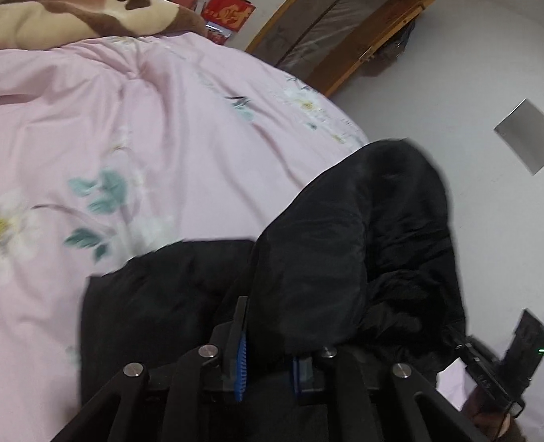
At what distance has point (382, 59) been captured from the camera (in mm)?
1821

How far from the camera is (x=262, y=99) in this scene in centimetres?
59.1

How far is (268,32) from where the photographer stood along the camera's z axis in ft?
6.670

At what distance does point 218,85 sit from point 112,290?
531 mm

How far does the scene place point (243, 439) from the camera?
110mm

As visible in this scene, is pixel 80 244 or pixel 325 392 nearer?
pixel 325 392

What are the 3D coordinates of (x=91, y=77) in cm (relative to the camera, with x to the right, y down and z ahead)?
(-27.7, -23.0, 25.5)

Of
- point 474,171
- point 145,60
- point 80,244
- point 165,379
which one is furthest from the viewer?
point 474,171

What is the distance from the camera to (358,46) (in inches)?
65.58

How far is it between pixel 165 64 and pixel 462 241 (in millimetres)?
1422

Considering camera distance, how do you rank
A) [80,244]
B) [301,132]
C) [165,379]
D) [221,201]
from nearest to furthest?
[165,379], [80,244], [221,201], [301,132]

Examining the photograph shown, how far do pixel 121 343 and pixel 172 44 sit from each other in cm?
76.0

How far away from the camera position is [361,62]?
156.5 centimetres

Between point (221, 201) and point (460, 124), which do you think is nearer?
point (221, 201)

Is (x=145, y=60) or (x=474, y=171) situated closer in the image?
(x=145, y=60)

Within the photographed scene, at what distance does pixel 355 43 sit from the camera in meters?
1.769

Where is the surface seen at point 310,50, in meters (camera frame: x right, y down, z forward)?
(0.429, -1.956, 2.294)

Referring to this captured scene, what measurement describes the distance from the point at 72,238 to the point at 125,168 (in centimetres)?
9.6

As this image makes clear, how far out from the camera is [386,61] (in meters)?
1.776

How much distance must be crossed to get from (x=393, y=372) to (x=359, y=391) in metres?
0.016

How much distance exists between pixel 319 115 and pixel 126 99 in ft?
2.302

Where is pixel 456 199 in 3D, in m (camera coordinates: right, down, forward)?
(1.027, -0.141, 1.094)

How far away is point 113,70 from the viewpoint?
0.328 meters
